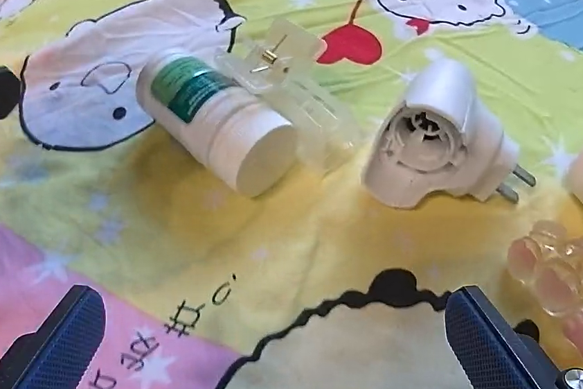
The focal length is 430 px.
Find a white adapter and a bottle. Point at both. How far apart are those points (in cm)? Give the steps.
White adapter: at (438, 141), depth ≈ 16.6 cm
Bottle: at (223, 126), depth ≈ 17.0 cm
Difference in the image plane ≈ 8.8 cm
Depth difference = 17.0 - 16.6 = 0.4 cm
Distance = √(difference in the image plane² + depth difference²) = √(8.8² + 0.4²) = 8.8 cm
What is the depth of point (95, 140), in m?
0.22
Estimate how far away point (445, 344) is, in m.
0.14
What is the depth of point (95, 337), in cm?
10.4
